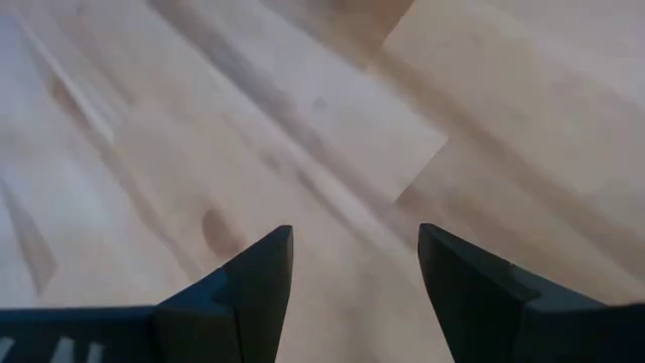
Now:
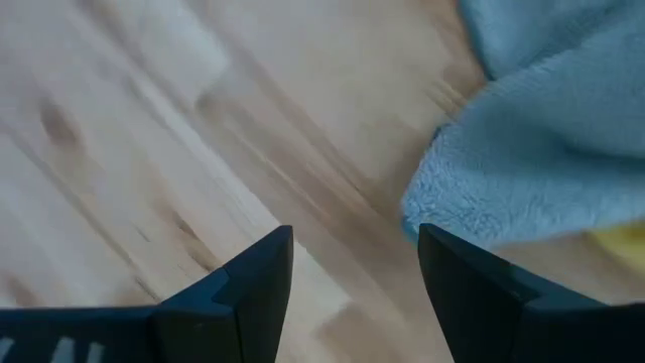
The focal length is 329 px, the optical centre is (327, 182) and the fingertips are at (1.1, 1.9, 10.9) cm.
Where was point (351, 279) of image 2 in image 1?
out of view
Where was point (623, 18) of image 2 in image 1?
out of view
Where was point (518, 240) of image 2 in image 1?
out of view
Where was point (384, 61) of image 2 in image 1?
out of view
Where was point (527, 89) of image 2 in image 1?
out of view
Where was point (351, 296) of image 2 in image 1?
out of view
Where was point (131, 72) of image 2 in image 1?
[305, 163]
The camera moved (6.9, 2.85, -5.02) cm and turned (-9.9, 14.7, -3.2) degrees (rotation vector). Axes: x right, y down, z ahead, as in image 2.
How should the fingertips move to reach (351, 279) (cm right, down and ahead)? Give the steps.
Match in image 1: out of view, so can't triangulate
Depth by eye ≈ 18.2 cm
Right of the camera = (x - centre x) · depth / focal length = (351 - 327) · 18.2 / 329 = 1.3 cm
Down from the camera = (y - centre y) · depth / focal length = (279 - 182) · 18.2 / 329 = 5.4 cm
Offset = (right, down, depth) - fingertips = (1.3, 5.4, 18.2) - (1.1, 1.9, 10.9) = (0.2, 3.5, 7.3) cm
Would the fingertips close on that exact spot? no
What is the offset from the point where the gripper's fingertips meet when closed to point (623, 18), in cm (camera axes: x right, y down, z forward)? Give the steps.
Match in image 1: out of view, so can't triangulate
Depth by eye ≈ 14.5 cm
Right of the camera ≈ 13.2 cm
Down from the camera ≈ -7.3 cm
Offset = (right, down, depth) - fingertips = (13.2, -7.3, 14.5) - (1.1, 1.9, 10.9) = (12.1, -9.2, 3.6) cm
Would the fingertips close on that exact spot? no
